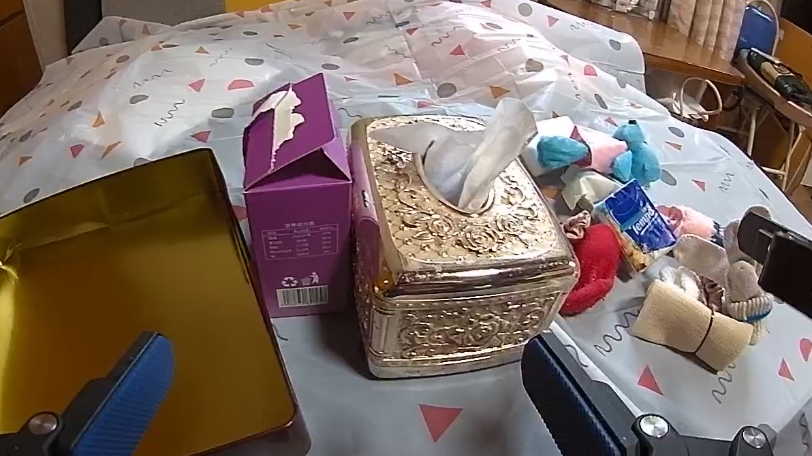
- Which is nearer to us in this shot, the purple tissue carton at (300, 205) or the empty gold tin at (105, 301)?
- the purple tissue carton
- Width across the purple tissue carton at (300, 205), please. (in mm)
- approximately 59 mm
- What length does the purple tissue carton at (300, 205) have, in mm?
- approximately 161 mm
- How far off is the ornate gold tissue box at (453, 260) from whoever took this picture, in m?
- approximately 0.205 m
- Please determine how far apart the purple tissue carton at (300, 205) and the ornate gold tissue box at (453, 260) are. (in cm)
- approximately 8.8 cm
